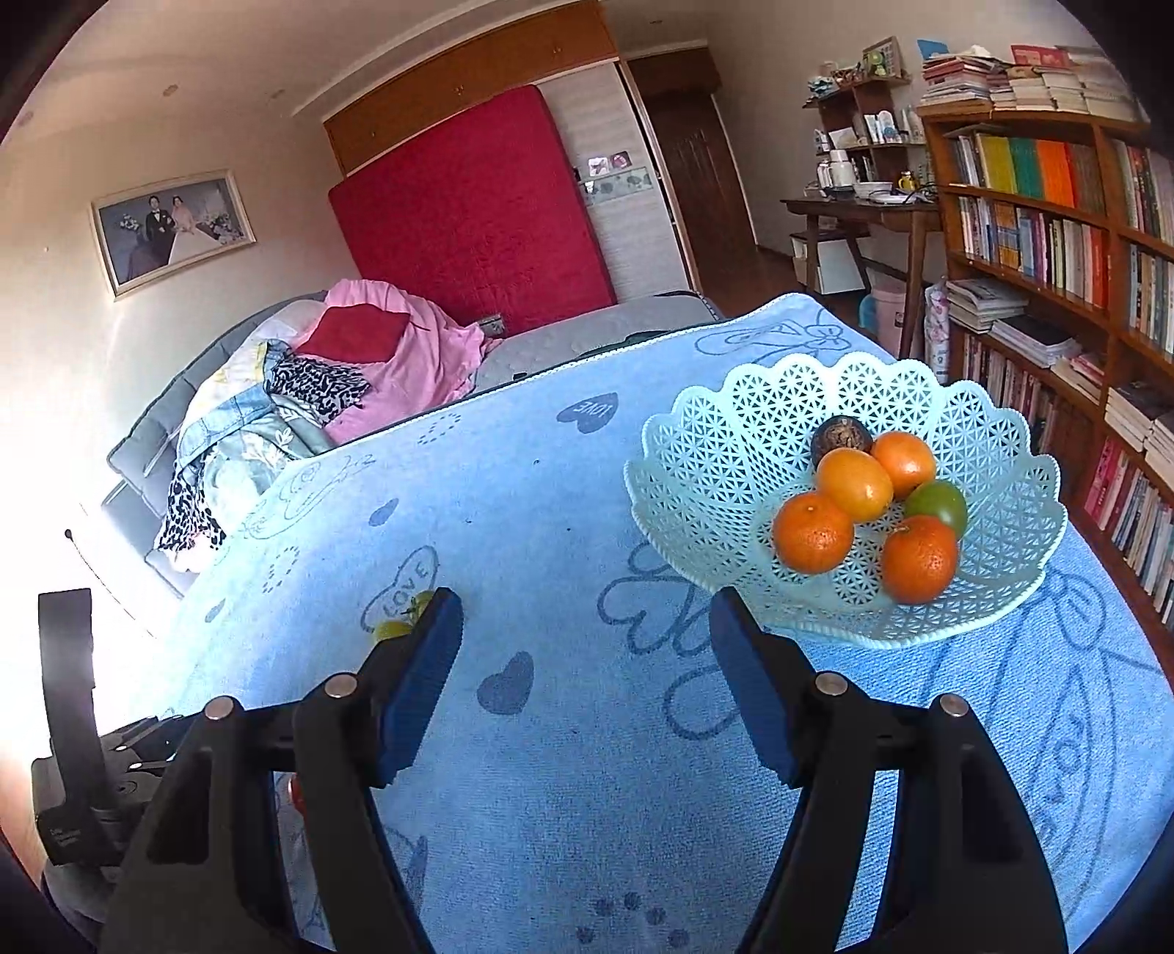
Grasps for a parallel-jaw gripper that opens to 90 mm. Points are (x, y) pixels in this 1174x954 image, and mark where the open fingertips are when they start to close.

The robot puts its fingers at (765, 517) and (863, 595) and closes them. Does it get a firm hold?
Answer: Yes

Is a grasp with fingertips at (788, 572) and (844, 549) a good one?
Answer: No

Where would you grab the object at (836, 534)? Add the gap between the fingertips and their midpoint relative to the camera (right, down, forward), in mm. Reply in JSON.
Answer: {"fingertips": [[754, 564], [867, 539]], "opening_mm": 59, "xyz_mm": [109, 33, 192]}

